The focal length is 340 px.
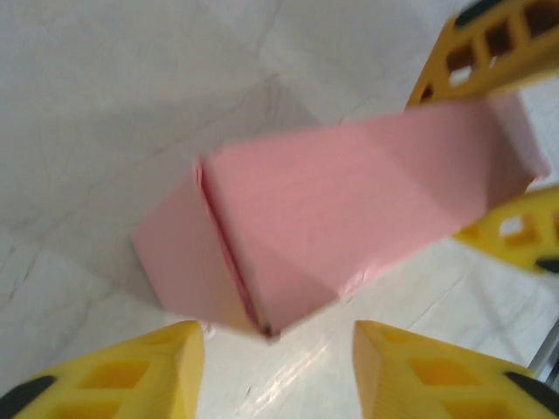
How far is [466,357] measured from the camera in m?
0.069

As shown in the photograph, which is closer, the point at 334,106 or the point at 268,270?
the point at 268,270

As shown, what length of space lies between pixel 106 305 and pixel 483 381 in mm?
140

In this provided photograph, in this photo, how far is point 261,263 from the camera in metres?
0.074

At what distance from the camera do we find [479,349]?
0.820ft

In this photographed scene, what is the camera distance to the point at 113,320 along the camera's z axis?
14.7cm

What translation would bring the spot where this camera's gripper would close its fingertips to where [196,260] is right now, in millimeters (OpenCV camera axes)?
(-22, -21, 2)

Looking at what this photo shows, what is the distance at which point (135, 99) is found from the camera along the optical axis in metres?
0.176

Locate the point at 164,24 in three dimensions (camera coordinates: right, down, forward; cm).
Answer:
(-6.3, -10.6, 19.4)

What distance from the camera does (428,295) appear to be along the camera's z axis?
0.783 ft

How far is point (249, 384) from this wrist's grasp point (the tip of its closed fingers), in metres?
0.090

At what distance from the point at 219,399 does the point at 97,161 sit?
0.125 meters

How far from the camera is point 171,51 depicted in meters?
0.192

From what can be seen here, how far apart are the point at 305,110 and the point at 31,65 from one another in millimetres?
150

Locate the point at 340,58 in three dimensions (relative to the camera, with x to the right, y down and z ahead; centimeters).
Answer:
(5.0, -11.5, 25.8)

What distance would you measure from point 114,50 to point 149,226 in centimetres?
11.0

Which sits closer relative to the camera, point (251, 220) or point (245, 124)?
point (251, 220)

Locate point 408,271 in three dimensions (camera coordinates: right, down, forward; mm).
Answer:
(92, 42, 236)

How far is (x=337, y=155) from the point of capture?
0.293ft

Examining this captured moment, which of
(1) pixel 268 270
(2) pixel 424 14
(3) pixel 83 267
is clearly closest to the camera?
(1) pixel 268 270

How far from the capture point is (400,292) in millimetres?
228

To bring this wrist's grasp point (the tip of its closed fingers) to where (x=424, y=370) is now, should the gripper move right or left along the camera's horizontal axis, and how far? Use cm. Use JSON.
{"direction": "right", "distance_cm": 3.0}

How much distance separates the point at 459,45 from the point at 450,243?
185 mm

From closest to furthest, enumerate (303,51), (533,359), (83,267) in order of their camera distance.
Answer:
1. (83,267)
2. (303,51)
3. (533,359)

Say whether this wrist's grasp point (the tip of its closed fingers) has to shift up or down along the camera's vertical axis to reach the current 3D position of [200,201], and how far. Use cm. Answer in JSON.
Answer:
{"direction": "up", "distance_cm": 3.7}

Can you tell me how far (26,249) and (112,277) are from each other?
0.035 m

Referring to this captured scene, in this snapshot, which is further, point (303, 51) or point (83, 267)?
point (303, 51)
